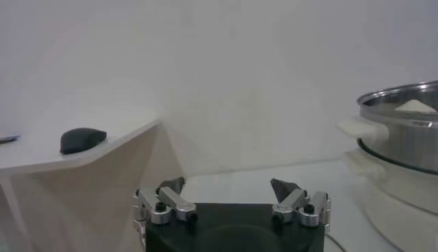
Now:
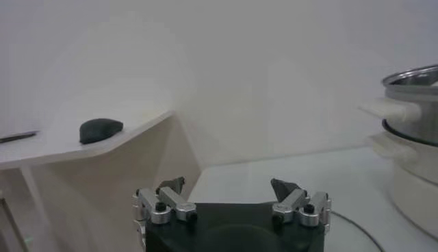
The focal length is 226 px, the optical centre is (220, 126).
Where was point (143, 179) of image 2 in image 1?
[127, 187]
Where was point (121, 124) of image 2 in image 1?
[104, 133]
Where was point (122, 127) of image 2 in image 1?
[106, 137]
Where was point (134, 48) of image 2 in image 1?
[121, 56]
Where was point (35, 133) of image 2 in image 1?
[16, 138]
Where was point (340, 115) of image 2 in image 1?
[322, 128]
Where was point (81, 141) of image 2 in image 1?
[61, 151]
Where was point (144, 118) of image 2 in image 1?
[129, 127]
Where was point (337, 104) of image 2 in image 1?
[319, 117]
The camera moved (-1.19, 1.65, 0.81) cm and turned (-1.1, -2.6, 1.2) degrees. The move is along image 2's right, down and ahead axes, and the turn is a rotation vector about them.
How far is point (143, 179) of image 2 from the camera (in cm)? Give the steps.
In image 1: (127, 187)
Lens distortion: small
Corrected for the turn = (127, 187) rotated by (1.1, 2.6, -1.2) degrees = (140, 183)
Disparity in y = 183 - 179 = 4 px, too small to triangulate
Depth by eye: about 79.1 cm
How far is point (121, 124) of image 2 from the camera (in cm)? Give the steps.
In image 1: (104, 133)
Lens distortion: small
Corrected for the turn = (104, 133) rotated by (1.1, 2.6, -1.2) degrees = (117, 131)
Disparity in y = 131 - 124 = 7 px, too small to triangulate
Depth by eye: about 50.6 cm
